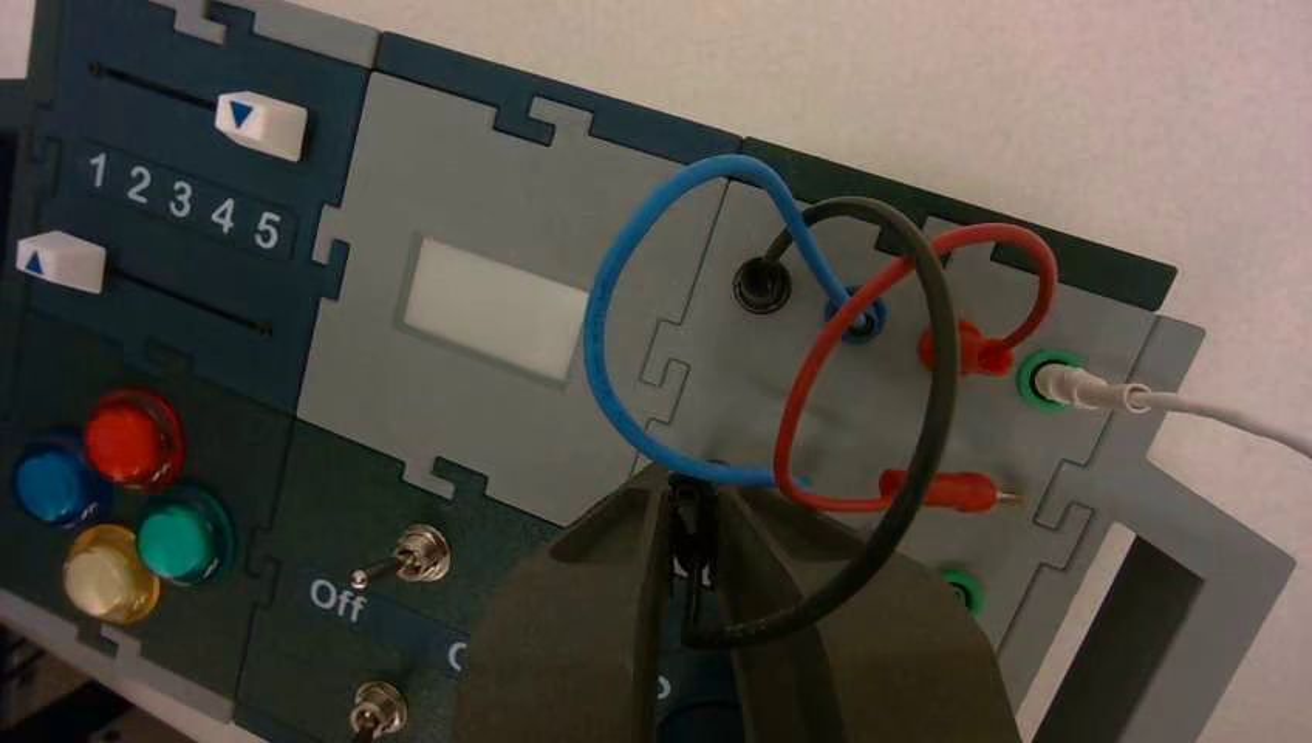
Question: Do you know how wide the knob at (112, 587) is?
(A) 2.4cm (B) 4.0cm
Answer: A

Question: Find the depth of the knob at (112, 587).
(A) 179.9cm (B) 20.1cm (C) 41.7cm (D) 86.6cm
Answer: B

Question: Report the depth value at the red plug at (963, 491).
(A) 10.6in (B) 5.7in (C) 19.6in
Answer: B

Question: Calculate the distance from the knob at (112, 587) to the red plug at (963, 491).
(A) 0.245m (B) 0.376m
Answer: A

